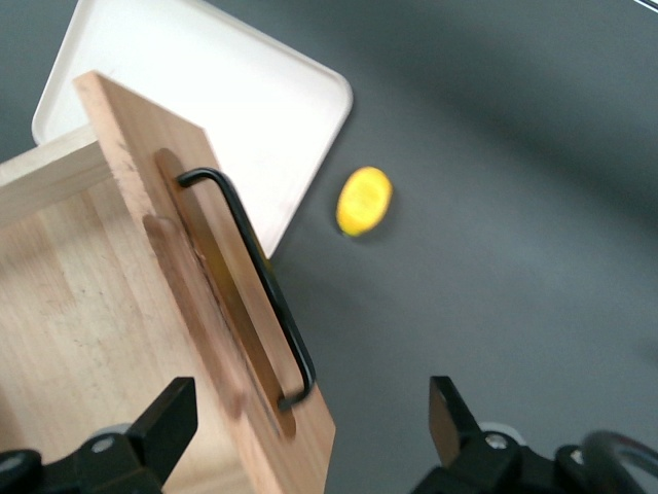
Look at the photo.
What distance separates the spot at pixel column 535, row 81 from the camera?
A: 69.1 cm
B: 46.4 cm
B: 46.4 cm
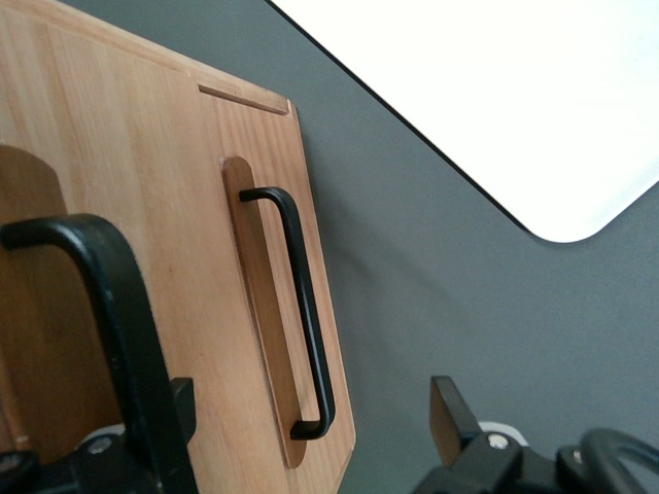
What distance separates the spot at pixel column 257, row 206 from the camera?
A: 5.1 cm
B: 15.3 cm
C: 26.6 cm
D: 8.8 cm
C: 26.6 cm
